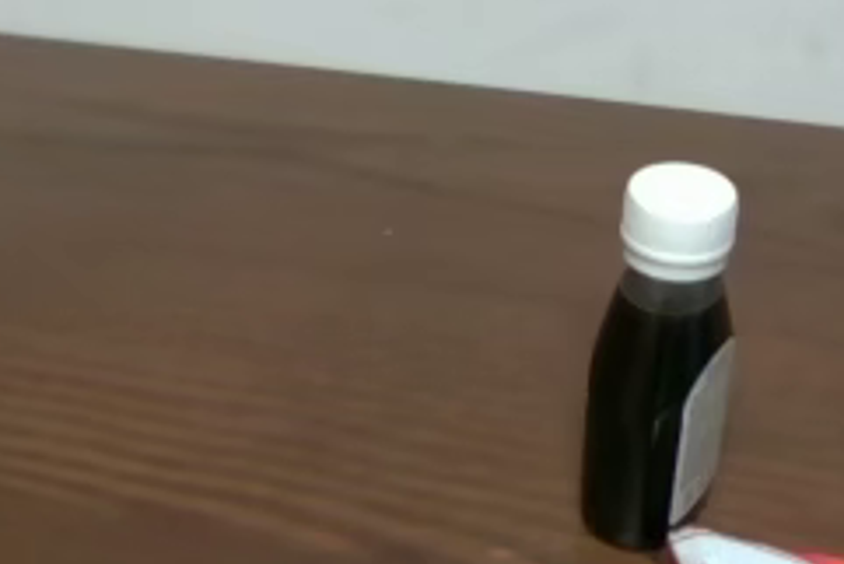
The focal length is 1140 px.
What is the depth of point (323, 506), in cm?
35.1
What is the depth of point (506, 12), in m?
0.614
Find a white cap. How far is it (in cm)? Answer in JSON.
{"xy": [684, 201], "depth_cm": 29.4}
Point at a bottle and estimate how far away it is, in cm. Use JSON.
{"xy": [660, 376], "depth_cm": 31.1}
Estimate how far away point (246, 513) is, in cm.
34.7
